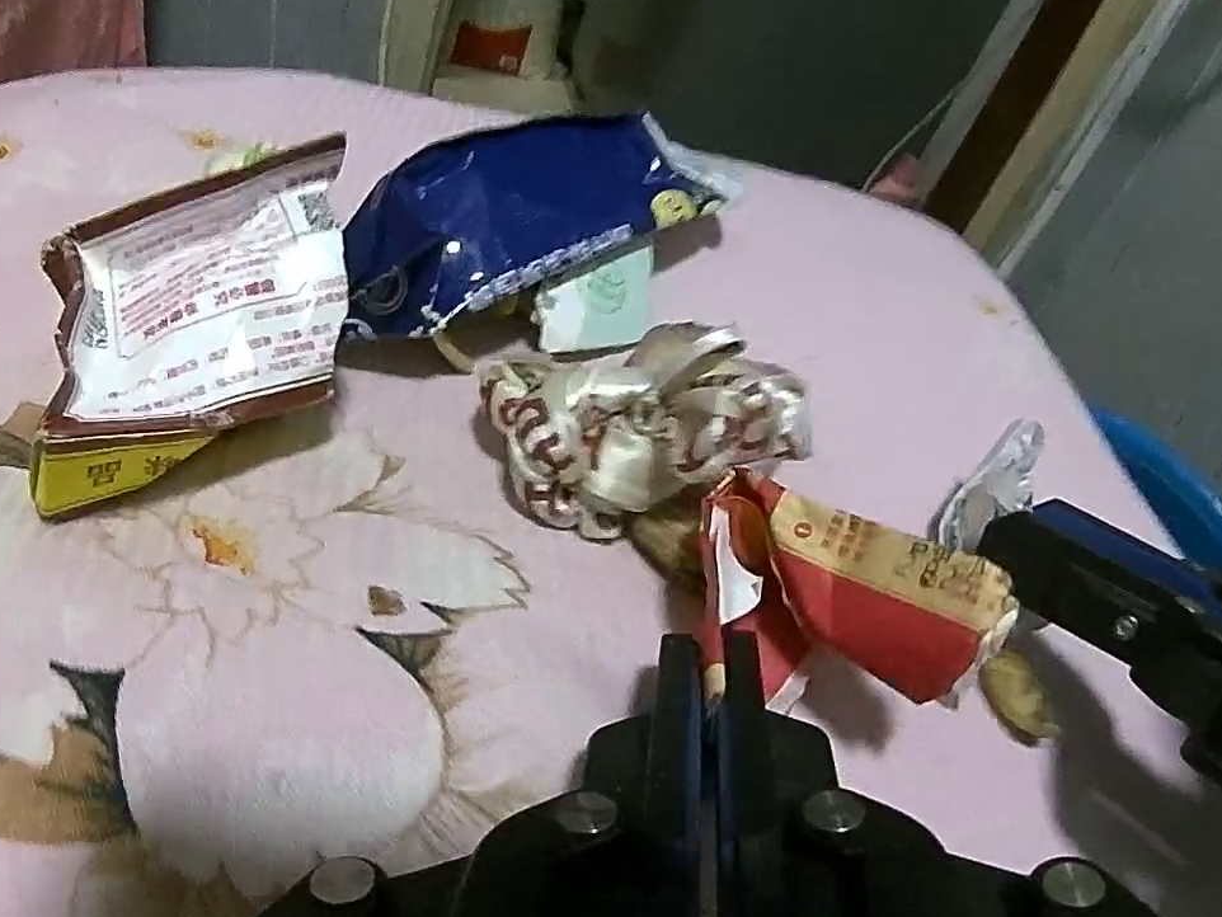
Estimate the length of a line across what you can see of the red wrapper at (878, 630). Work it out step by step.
Real size ~ 4.8 cm
Edge pixels: (705, 566), (976, 667)
Size in the image = sqrt((976 - 705)**2 + (667 - 566)**2) = 289 px
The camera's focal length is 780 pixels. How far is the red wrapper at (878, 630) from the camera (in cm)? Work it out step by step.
Depth = focal length * real size / size in the image = 780 * 4.8 / 289 = 13.0 cm
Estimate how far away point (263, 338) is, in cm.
12.3
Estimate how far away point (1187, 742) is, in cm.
10.9
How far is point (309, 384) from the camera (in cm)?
12.9
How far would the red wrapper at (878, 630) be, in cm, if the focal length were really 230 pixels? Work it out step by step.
Depth = focal length * real size / size in the image = 230 * 4.8 / 289 = 3.8 cm
